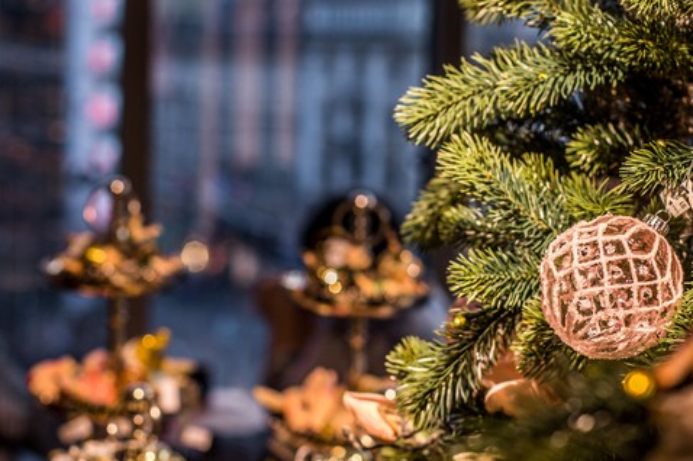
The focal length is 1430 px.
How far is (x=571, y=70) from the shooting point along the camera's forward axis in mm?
919

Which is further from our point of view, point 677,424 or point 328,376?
point 328,376

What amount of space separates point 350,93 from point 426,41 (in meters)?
0.28

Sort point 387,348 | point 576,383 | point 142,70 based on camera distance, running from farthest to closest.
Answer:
point 142,70 > point 387,348 > point 576,383

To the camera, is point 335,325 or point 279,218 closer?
point 335,325

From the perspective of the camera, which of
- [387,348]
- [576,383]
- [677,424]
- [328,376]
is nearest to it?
[677,424]

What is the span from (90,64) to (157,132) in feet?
0.93

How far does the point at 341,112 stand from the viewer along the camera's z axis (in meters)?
4.32

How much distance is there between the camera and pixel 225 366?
14.1ft

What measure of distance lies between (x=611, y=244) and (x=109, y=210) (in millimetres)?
1737

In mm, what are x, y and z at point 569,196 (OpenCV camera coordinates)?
(139, -21, 895)

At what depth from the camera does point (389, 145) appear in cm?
432

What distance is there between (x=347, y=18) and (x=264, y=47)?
10.4 inches

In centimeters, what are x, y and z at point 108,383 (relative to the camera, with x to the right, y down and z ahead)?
(-39, 25, 231)

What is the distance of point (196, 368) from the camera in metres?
3.02

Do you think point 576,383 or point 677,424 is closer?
point 677,424

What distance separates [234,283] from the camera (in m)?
4.32

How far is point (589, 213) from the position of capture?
0.88 m

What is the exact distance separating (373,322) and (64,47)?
5.11 ft

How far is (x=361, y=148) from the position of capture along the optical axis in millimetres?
4313

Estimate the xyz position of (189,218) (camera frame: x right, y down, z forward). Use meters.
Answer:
(-0.47, -0.04, 4.27)

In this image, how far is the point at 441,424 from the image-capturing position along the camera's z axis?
88cm

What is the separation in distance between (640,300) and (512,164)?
167 millimetres
